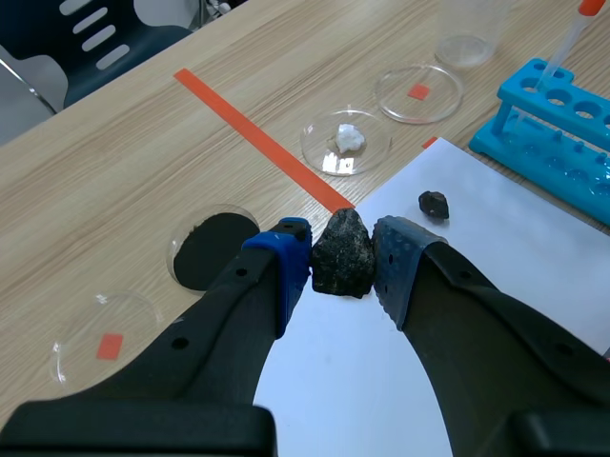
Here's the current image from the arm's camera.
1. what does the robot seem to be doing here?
it seems to be sorting or moving small rock-like samples between a sheet of paper and some clear dishes.
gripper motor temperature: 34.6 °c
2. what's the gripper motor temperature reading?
the gripper motor temperature is 34.6 °c.
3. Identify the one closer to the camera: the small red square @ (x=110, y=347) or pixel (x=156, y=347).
pixel (x=156, y=347)
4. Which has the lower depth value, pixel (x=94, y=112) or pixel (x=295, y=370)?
pixel (x=295, y=370)
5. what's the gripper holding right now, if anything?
it's holding a dark, rough chunk that looks like a rock.
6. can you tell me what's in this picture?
a gripper is over a wooden table with white paper, several clear round dishes, dark rock-like pieces, an orange-red strip of tape and a blue tube rack, with a dark chair in the background.
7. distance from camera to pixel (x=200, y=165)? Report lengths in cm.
40.2cm
